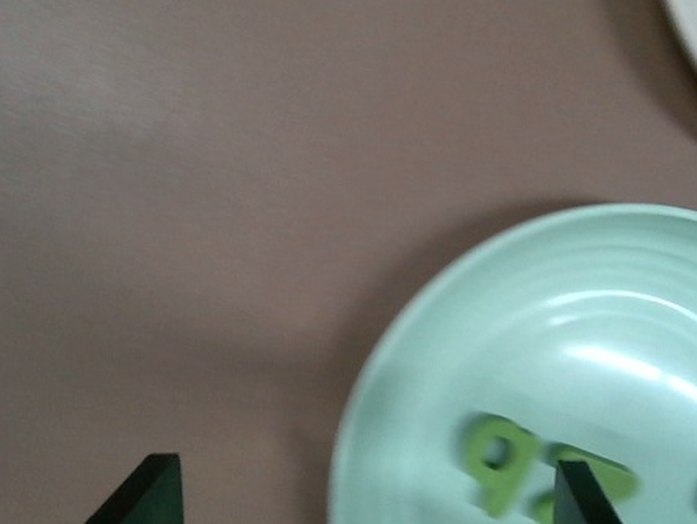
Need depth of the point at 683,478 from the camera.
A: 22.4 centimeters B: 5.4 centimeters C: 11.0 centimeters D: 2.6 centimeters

A

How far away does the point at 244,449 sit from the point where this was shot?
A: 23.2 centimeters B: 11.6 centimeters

A

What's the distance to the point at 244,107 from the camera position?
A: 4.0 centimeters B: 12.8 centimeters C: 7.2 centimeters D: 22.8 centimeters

D

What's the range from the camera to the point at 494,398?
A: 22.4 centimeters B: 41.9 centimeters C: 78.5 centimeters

A

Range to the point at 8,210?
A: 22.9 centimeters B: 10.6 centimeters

A

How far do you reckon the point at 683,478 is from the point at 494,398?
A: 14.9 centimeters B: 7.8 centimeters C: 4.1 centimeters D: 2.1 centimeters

B

